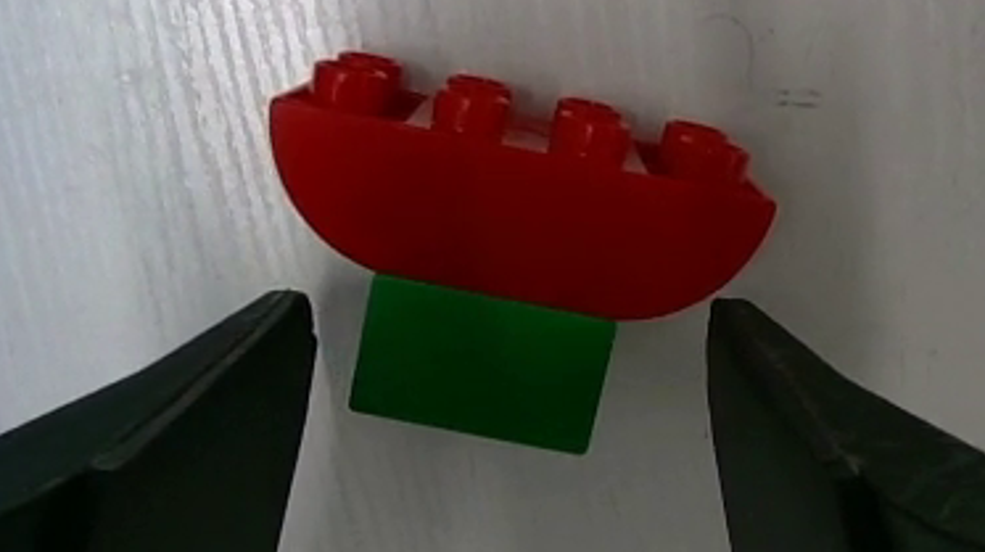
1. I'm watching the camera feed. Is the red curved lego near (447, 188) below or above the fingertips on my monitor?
The red curved lego near (447, 188) appears above the fingertips in the image.
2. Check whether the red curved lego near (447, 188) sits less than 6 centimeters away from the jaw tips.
Yes
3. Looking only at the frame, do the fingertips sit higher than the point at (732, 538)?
Yes.
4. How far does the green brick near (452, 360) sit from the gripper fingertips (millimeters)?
My estimate: 16 millimeters.
